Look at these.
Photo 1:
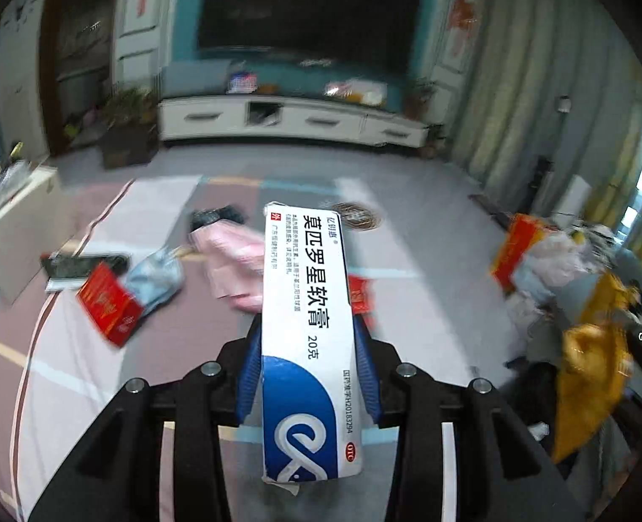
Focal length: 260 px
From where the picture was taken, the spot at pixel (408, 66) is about 6 feet away.
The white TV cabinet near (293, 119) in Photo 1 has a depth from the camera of 5 feet.
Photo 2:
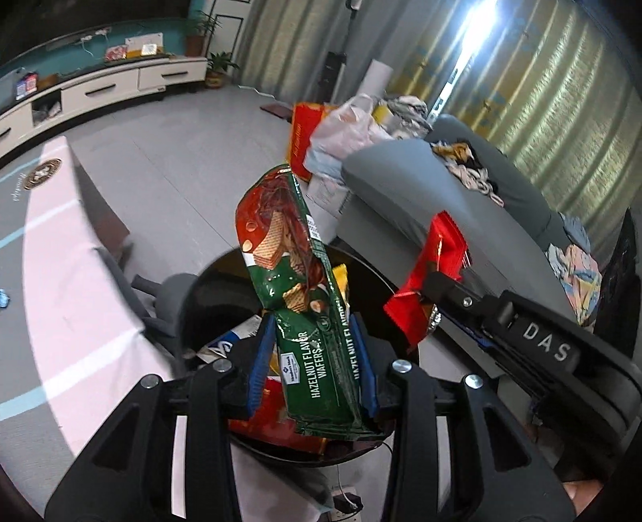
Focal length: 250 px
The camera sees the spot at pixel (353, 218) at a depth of 2 feet.
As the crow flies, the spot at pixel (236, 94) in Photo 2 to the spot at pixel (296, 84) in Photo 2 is 2 feet.
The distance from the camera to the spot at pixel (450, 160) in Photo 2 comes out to 3 feet.
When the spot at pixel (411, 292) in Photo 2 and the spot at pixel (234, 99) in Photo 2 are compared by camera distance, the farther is the spot at pixel (234, 99) in Photo 2.
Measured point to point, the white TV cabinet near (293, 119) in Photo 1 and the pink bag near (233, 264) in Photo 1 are 6 feet apart.
